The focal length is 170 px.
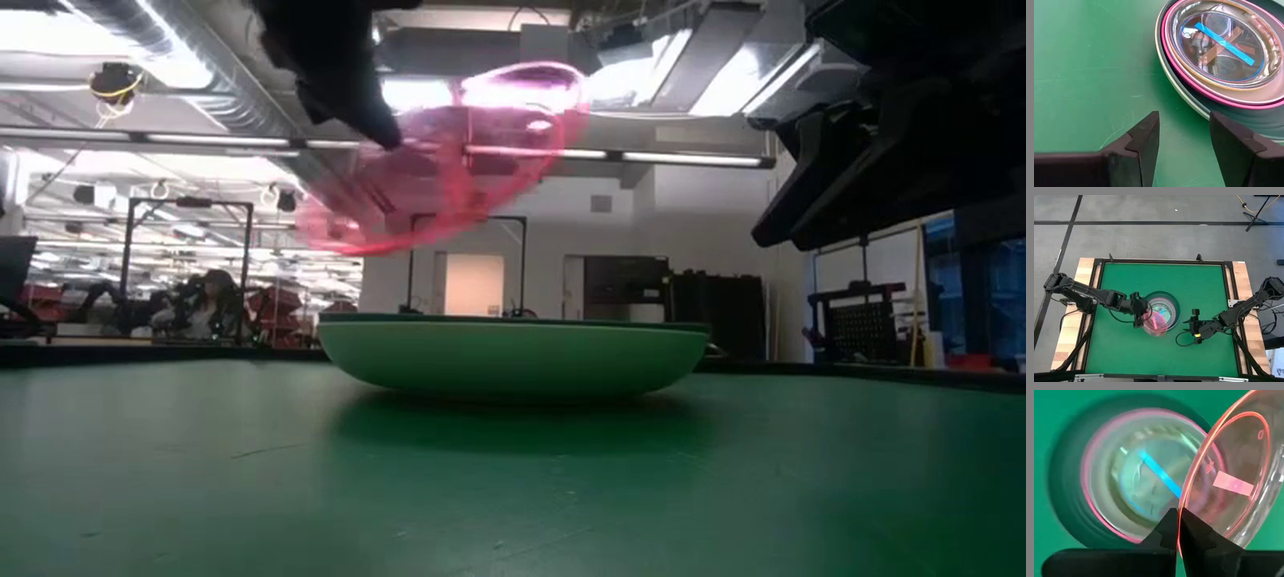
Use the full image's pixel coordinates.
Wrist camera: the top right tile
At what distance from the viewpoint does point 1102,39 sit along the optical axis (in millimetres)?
228

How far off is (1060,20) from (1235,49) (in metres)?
0.236

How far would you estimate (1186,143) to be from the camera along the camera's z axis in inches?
7.10

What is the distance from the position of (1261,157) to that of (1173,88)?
159 millimetres

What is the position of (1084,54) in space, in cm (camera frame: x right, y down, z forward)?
(-9.0, -4.8, 21.1)

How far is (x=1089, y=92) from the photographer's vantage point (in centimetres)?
18.8

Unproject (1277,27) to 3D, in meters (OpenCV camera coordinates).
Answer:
(0.171, -0.096, 0.234)

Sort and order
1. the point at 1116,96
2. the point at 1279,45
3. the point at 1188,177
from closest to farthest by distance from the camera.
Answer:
the point at 1188,177 → the point at 1116,96 → the point at 1279,45

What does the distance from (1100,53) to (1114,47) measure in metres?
0.020

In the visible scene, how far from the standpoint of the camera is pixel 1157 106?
195 mm

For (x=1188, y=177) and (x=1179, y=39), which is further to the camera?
(x=1179, y=39)

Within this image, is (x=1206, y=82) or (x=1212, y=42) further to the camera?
(x=1212, y=42)

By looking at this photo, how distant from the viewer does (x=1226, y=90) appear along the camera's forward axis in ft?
0.592

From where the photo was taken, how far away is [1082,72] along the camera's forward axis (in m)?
0.199

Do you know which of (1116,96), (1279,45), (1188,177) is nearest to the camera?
(1188,177)

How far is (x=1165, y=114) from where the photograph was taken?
192 mm

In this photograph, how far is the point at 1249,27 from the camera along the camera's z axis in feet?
0.787

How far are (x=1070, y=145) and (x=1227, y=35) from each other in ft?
0.754

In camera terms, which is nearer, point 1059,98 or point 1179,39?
point 1059,98

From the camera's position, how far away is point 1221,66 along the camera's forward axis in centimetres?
20.7

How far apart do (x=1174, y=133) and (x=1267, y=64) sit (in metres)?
0.152

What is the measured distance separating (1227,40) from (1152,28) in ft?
0.365

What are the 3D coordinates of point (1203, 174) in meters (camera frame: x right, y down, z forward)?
(0.045, 0.082, 0.168)
